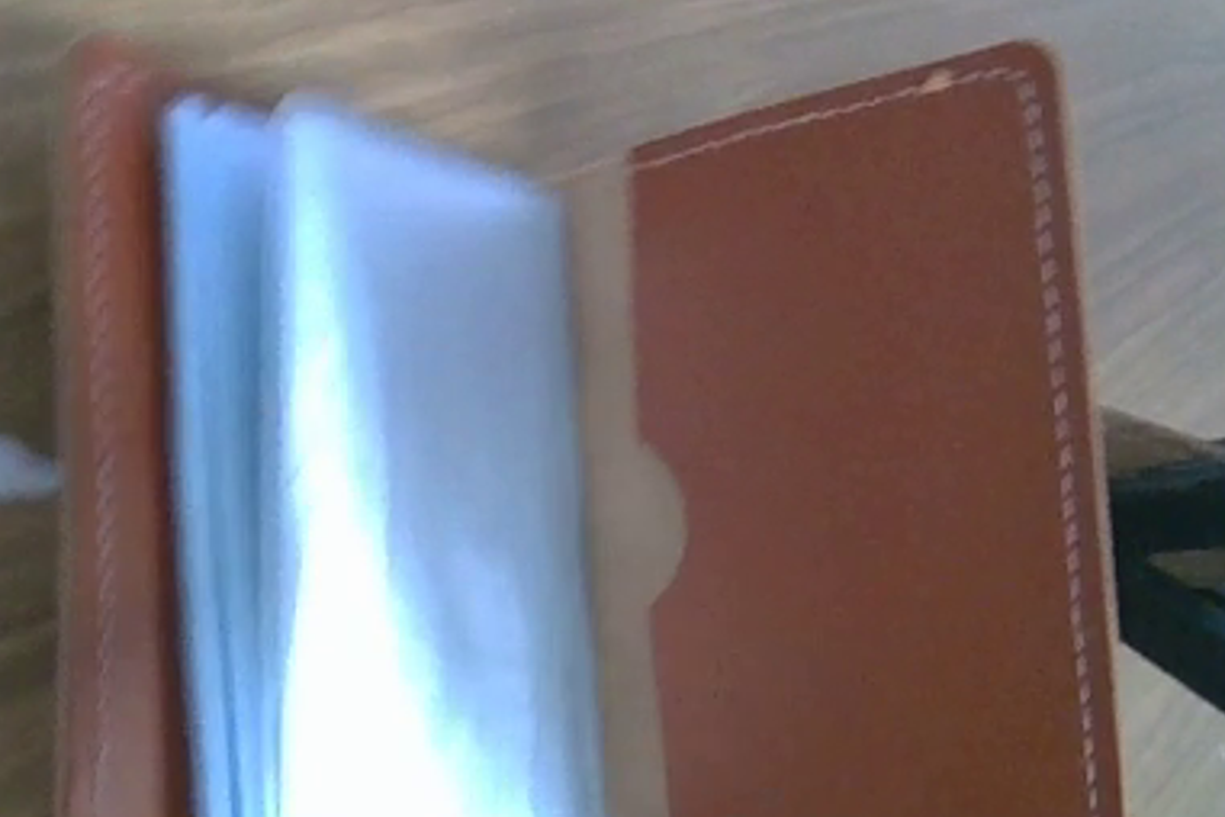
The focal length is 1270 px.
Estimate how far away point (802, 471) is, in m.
0.15
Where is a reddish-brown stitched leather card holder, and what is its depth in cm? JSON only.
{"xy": [856, 268], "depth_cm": 15.0}
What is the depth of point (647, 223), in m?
0.17
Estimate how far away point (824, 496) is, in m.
0.15
